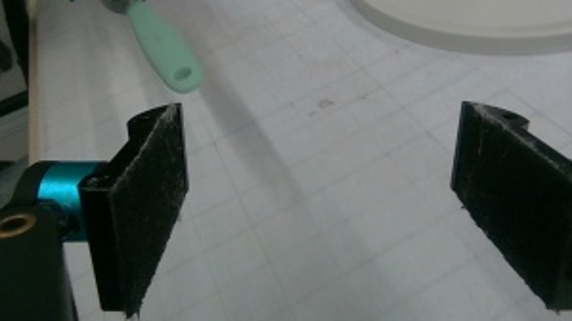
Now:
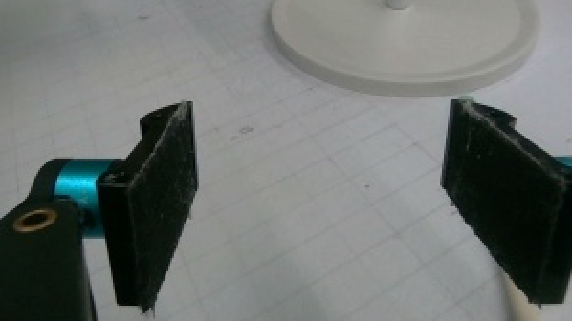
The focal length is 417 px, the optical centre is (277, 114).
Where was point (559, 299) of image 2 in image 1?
on the gripper
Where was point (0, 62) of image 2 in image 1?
[62, 42]
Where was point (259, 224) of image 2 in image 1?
[350, 215]
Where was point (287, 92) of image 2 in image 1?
[369, 57]
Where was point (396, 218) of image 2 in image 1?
hidden
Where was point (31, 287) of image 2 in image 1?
on the gripper
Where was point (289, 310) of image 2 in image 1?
out of view
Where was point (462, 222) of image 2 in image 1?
out of view
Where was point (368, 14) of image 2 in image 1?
out of view
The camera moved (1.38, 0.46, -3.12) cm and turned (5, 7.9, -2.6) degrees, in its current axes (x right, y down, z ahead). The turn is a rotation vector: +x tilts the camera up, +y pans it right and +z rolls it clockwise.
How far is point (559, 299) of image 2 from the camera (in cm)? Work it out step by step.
In image 1: it moves with the camera, so can't triangulate
Estimated depth ≈ 7.1 cm
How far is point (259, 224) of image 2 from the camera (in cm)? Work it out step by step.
In image 1: (350, 215)
Lens distortion: small
With the camera's turn undone = (350, 215) rotated by (-5, -7.9, 2.6) degrees = (287, 255)
Shift in y = 255 - 224 = 31 px
Pixels from centre = 255 - 114 = 141 px
Depth = (focal length × move down - pixels from centre × move ahead) / shift = (417 × 0.46 - 141 × (-3.12)) / 31 = (191.82 - (-439.92)) / 31 = 631.74 / 31 = 20.4 cm
